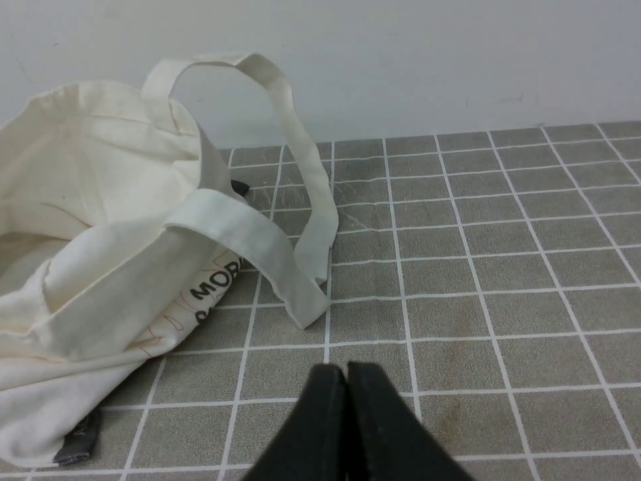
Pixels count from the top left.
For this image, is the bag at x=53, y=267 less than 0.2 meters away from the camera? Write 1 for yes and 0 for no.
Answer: 0
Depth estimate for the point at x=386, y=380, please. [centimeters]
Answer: 10.6 centimeters.
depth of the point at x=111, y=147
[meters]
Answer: 0.468 meters.
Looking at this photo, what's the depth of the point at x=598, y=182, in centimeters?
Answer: 48.1 centimeters.
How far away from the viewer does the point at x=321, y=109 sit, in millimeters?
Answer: 579 millimeters.
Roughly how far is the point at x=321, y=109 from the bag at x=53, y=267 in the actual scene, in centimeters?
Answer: 32.2 centimeters.
